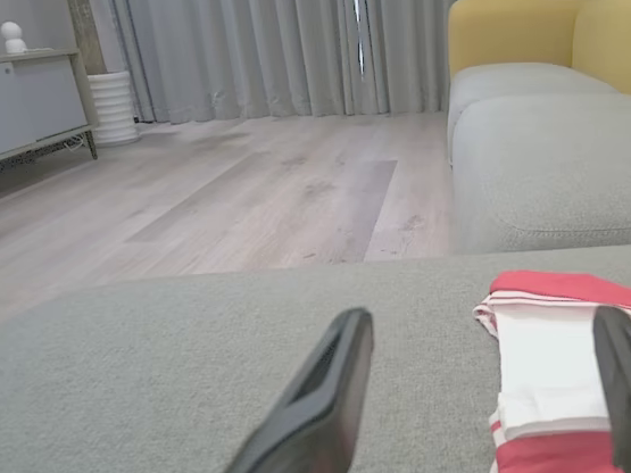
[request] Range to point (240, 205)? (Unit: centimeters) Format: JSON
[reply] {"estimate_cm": 203.1}
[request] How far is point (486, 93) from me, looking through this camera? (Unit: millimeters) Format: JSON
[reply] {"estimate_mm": 1661}
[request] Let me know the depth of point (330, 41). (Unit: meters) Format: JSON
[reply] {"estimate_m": 3.631}
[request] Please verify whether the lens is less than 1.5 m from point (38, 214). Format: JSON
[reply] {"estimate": false}
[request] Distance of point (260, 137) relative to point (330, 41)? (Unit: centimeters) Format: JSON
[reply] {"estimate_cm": 87.9}
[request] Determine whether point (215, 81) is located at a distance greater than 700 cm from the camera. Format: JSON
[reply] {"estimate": false}
